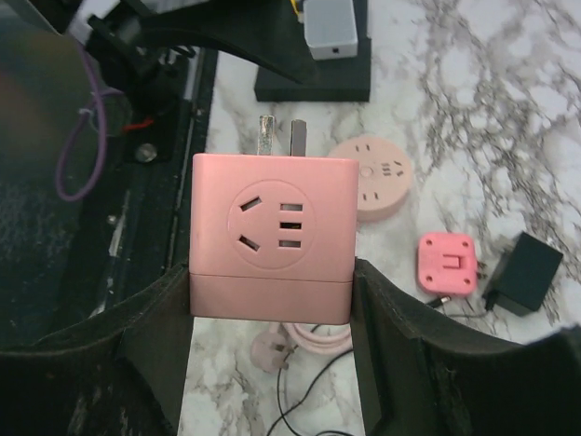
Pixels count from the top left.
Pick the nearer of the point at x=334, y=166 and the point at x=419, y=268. the point at x=334, y=166
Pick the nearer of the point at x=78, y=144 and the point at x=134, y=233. the point at x=134, y=233
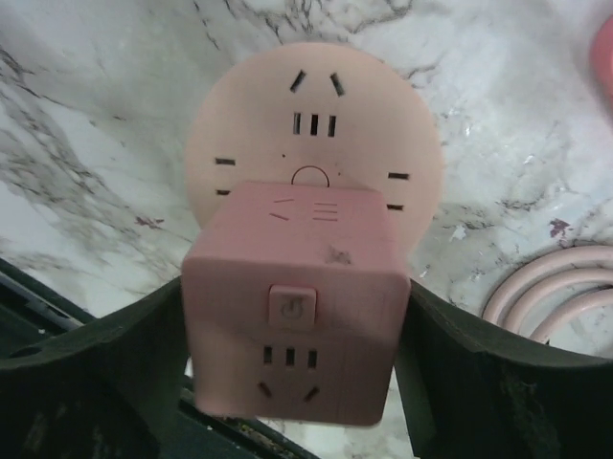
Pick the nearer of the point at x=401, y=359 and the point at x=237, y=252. the point at x=237, y=252
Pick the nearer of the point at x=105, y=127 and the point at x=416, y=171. the point at x=416, y=171
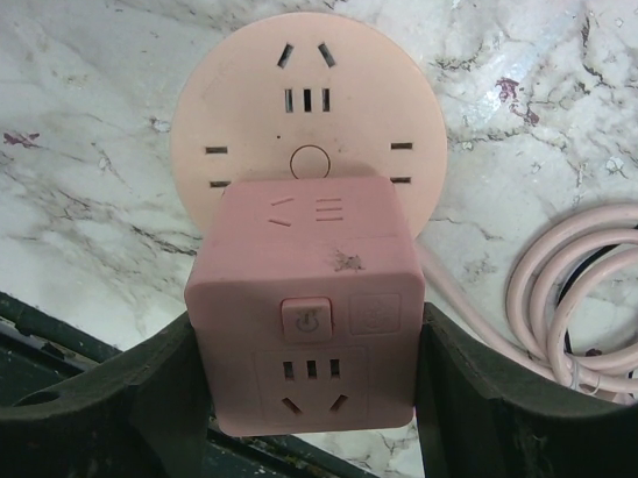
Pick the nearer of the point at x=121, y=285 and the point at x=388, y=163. the point at x=388, y=163
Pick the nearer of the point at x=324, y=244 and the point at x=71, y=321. the point at x=324, y=244
